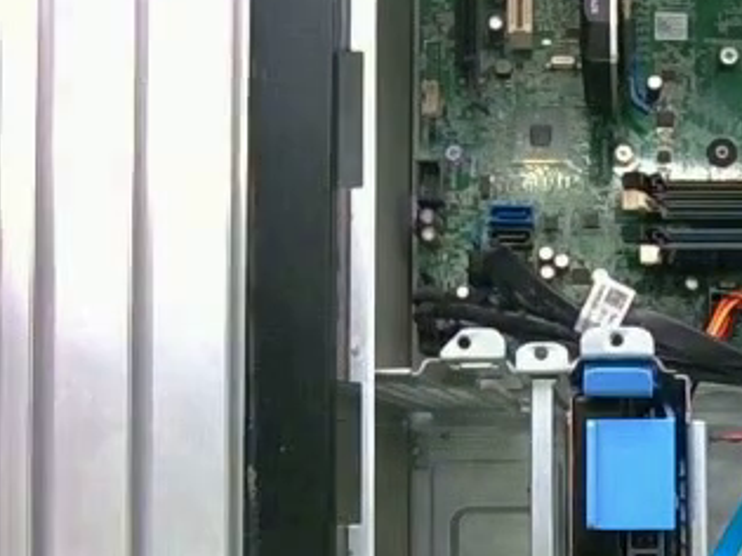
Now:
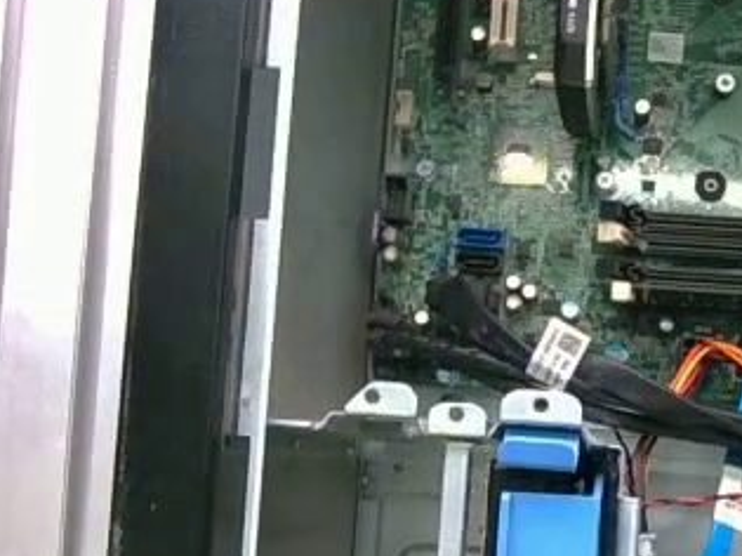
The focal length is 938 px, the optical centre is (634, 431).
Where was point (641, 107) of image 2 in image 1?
[654, 82]
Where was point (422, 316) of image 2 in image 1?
[463, 290]
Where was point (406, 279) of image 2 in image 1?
[443, 257]
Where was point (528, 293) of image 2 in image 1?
[560, 263]
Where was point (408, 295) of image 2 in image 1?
[446, 273]
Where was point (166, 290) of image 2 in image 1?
[279, 255]
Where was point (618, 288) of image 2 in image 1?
[646, 251]
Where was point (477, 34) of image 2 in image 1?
[494, 23]
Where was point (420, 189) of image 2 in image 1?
[450, 172]
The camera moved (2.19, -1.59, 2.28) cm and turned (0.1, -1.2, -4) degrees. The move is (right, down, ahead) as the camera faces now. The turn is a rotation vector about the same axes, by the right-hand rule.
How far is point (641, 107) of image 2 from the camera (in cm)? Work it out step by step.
In image 1: (654, 82)
Lens distortion: small
Corrected for the turn = (654, 82) rotated by (-0.1, 1.2, 4) degrees = (698, 86)
Disparity in x = 698 − 641 = 57 px
Pixels from centre = 698 − 634 = 64 px
Depth = (focal length × move right − pixels from centre × move ahead) ÷ disparity = (938 × 2.19 − 64 × 2.28) ÷ 57 = (2054.22 − 145.92) ÷ 57 = 1908.3 ÷ 57 = 33.5 cm
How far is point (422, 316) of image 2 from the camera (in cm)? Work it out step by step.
In image 1: (463, 290)
Lens distortion: small
Corrected for the turn = (463, 290) rotated by (-0.1, 1.2, 4) degrees = (493, 281)
Disparity in x = 493 − 422 = 71 px
Pixels from centre = 493 − 634 = -141 px
Depth = (focal length × move right − pixels from centre × move ahead) ÷ disparity = (938 × 2.19 − (-141) × 2.28) ÷ 71 = (2054.22 − (-321.48)) ÷ 71 = 2375.7 ÷ 71 = 33.5 cm
